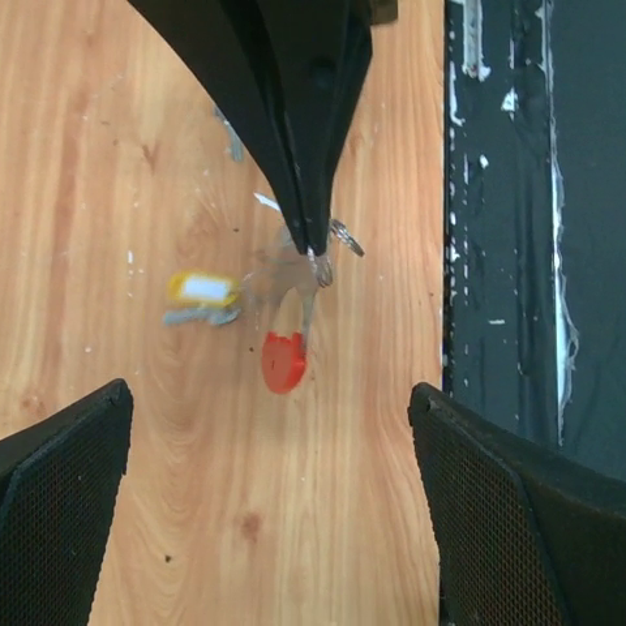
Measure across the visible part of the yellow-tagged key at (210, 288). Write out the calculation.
Actual size ≈ 4.8 cm
Edges: (168, 287), (237, 290)
Size in the image = √((237 − 168)² + (290 − 287)²) = 69 px
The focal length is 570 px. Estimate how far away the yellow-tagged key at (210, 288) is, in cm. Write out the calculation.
Depth = focal length × actual size ÷ size in the image = 570 × 4.8 ÷ 69 = 39.7 cm
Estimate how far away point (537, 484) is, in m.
0.080
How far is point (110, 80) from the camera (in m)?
0.418
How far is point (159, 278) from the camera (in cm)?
38.8
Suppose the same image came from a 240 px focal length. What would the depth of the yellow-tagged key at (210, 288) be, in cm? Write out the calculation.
Depth = focal length × actual size ÷ size in the image = 240 × 4.8 ÷ 69 = 16.7 cm
